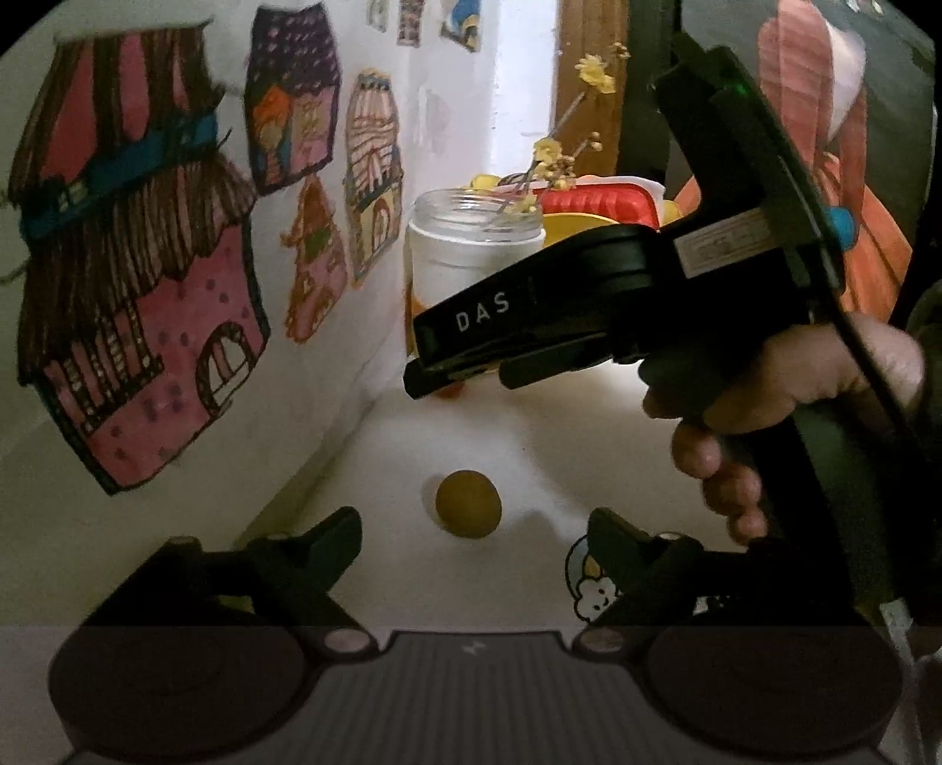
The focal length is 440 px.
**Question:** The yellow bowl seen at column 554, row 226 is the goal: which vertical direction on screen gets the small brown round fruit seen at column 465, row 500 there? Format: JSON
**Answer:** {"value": "up"}

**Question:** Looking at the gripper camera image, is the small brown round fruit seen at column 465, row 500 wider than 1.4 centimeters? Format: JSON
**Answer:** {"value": true}

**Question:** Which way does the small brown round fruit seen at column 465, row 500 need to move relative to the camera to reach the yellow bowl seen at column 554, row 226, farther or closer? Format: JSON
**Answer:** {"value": "farther"}

